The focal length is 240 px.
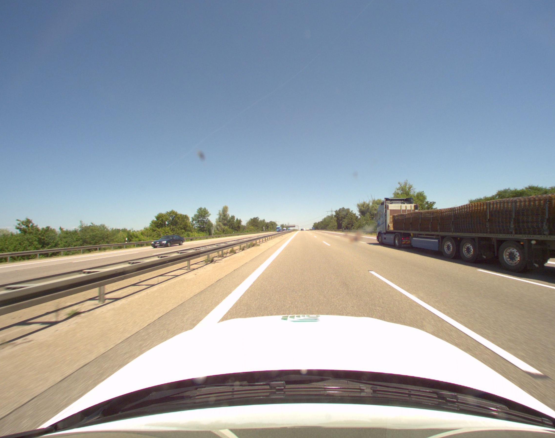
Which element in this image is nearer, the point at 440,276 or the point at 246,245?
the point at 440,276

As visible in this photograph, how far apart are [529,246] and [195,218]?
76.4 m

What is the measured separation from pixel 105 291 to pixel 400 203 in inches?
710

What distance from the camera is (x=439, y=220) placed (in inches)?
448

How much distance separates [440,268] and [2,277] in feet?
58.2

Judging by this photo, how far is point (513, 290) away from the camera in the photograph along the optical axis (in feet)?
16.6

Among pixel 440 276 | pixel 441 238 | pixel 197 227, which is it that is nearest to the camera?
pixel 440 276

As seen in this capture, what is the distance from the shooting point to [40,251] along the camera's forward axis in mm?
21946

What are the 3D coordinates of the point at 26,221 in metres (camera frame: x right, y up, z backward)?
(-24.31, -0.31, -25.45)

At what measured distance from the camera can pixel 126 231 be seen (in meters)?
36.5

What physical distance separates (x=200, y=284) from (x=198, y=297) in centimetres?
137

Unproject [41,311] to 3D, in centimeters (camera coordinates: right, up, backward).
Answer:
(-461, -182, -506)

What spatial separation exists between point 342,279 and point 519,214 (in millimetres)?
6173

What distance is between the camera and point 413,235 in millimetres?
13927

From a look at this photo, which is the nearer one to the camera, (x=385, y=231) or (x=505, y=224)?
(x=505, y=224)

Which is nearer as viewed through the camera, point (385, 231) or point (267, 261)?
point (267, 261)

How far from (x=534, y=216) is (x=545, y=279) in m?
1.87

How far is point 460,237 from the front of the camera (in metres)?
9.73

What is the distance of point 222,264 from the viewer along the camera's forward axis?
1021cm

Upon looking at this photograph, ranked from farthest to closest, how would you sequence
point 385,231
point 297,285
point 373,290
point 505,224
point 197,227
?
point 197,227 > point 385,231 > point 505,224 > point 297,285 > point 373,290

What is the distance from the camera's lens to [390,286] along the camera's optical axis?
18.6 ft

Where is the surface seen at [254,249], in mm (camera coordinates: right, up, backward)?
(-1590, -2202, -17405)

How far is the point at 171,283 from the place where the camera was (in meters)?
7.14
